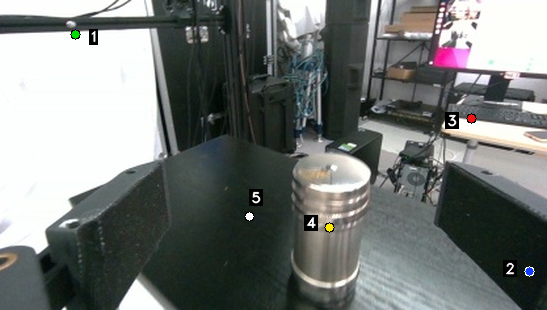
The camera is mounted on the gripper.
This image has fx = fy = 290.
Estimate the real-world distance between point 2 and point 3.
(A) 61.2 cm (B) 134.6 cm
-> (B) 134.6 cm
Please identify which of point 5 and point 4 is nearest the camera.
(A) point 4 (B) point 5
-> (A) point 4
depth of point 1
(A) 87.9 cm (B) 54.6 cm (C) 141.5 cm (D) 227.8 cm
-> (C) 141.5 cm
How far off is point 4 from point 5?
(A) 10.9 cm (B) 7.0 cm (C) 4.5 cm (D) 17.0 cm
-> (A) 10.9 cm
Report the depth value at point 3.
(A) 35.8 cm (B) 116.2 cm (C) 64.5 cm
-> (B) 116.2 cm
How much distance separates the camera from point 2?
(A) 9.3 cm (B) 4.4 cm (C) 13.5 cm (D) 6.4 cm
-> (D) 6.4 cm
